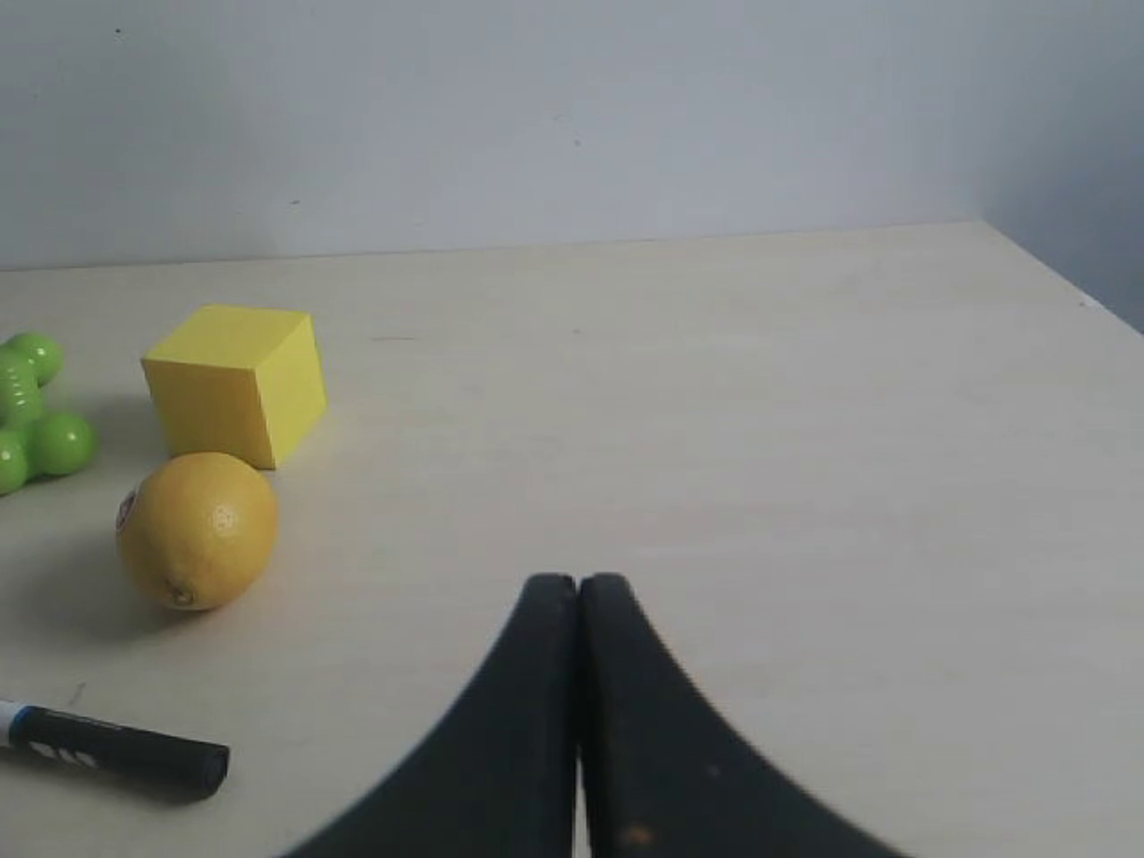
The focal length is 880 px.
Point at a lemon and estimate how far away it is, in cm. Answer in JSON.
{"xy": [197, 528], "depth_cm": 33.3}
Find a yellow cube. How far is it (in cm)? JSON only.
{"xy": [236, 385], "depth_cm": 42.0}
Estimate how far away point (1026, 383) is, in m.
0.51
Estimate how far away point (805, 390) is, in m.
0.50
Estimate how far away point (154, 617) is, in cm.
35.8
